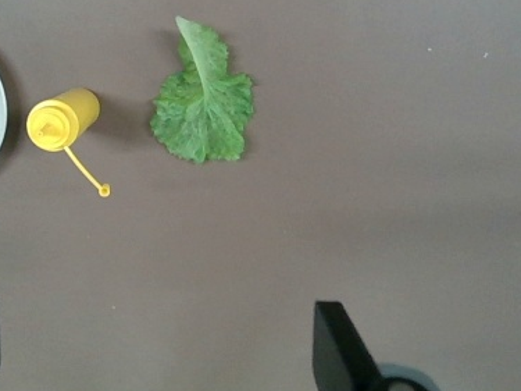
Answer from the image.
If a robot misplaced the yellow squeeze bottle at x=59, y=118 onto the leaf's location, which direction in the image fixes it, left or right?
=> left
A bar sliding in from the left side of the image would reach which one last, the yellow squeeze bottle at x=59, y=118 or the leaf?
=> the leaf
